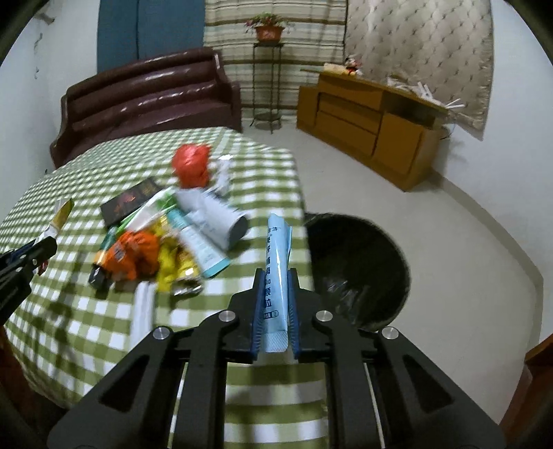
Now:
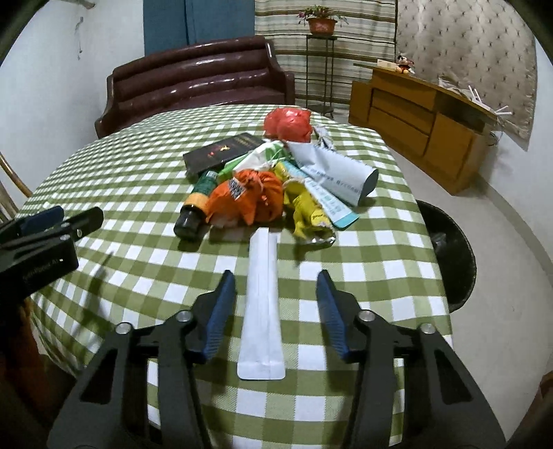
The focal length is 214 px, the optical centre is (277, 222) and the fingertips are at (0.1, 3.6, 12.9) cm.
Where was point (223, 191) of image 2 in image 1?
[111, 254]
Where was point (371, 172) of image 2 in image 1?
[236, 221]
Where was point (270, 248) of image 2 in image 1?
[147, 299]
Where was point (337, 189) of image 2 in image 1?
[213, 236]
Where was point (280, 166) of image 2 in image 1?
[162, 220]
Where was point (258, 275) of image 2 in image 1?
[136, 324]
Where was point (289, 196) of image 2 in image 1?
[169, 249]
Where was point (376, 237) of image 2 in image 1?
[241, 284]
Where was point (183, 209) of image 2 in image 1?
[93, 265]
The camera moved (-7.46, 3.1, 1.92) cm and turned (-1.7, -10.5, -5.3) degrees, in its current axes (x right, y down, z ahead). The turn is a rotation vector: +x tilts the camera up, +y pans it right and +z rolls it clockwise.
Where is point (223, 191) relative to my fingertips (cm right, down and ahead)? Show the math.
Match in image 1: (111, 254)
Lens distortion: too large to triangulate
Estimated depth ≈ 13.8 cm
Right of the camera ≈ -3.6 cm
Down from the camera ≈ -2.1 cm
From the fingertips = (right, down, depth) - fingertips = (-3.6, -2.1, 13.8) - (0.1, 3.6, 12.9) = (-3.7, -5.7, 0.9) cm
Would the fingertips close on that exact spot? no
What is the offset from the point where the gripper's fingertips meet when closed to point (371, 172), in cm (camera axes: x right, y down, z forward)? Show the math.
Match in image 1: (236, 221)
Lens distortion: too large to triangulate
Estimated depth ≈ 15.3 cm
Right of the camera ≈ 7.4 cm
Down from the camera ≈ -3.9 cm
From the fingertips = (right, down, depth) - fingertips = (7.4, -3.9, 15.3) - (0.1, 3.6, 12.9) = (7.3, -7.5, 2.4) cm
Would the fingertips close on that exact spot? no
